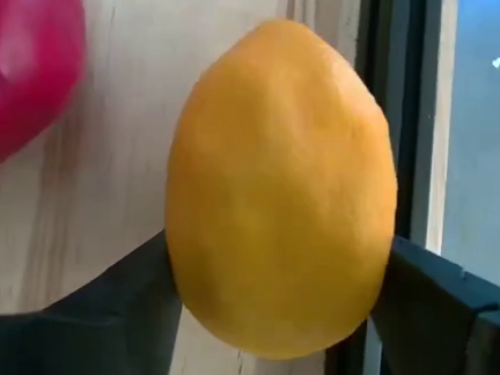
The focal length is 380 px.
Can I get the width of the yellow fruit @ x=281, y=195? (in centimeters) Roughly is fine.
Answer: 5 centimetres
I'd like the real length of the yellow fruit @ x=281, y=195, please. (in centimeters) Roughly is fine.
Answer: 7 centimetres
